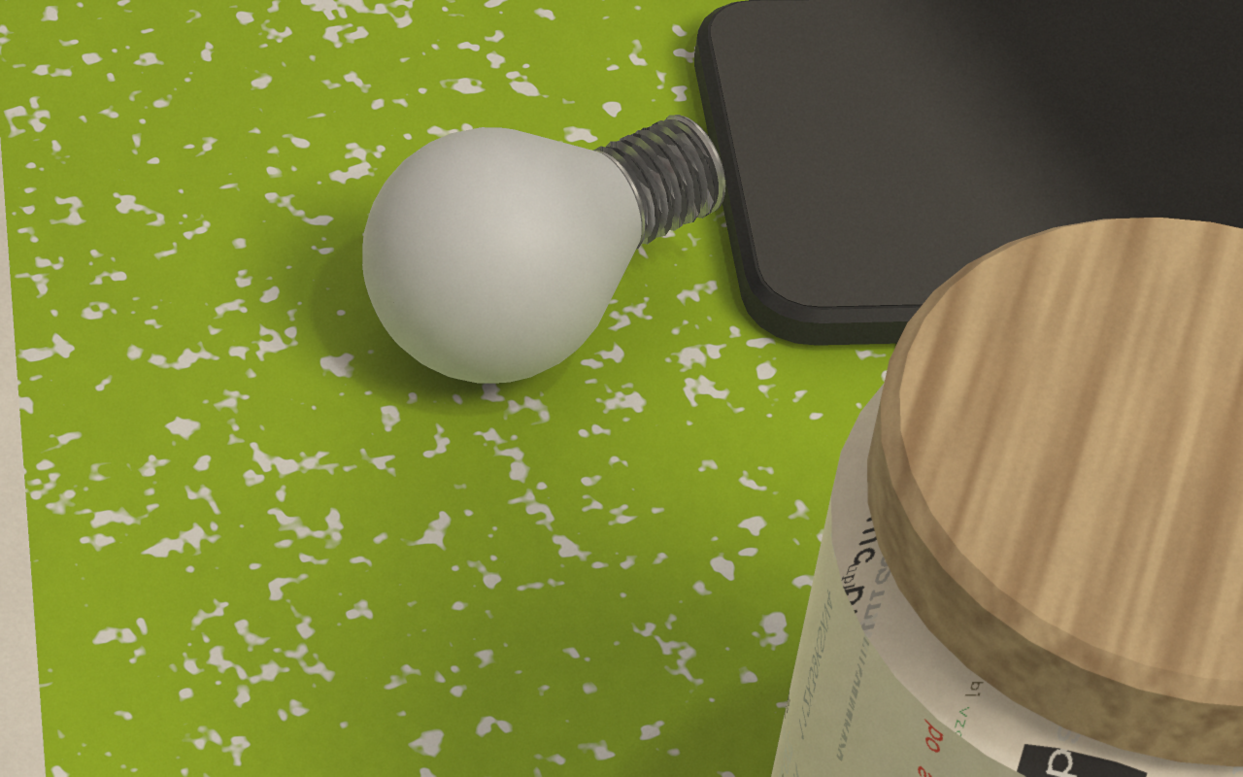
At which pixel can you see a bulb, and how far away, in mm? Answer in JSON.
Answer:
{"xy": [523, 240], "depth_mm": 610}

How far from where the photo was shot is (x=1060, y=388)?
49.4 cm

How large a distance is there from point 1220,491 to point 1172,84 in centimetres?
21.3

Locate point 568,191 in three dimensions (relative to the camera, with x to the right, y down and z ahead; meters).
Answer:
(-0.008, -0.029, 0.616)

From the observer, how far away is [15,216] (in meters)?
0.651

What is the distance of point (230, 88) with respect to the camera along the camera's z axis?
2.216 feet

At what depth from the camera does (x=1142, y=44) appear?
693 millimetres

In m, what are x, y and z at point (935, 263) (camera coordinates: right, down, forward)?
(0.050, -0.020, 0.653)

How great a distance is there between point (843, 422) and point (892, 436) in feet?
0.500

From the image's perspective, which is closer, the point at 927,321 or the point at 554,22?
the point at 927,321

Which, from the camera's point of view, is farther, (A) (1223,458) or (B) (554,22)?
(B) (554,22)

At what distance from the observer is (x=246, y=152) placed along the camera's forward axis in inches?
26.21

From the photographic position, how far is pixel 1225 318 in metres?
0.505

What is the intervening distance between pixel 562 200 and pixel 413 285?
0.026 m

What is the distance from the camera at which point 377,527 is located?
0.615 m

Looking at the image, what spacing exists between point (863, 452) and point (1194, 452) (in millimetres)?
42

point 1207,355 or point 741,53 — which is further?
point 741,53

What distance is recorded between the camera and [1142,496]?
48.3 centimetres
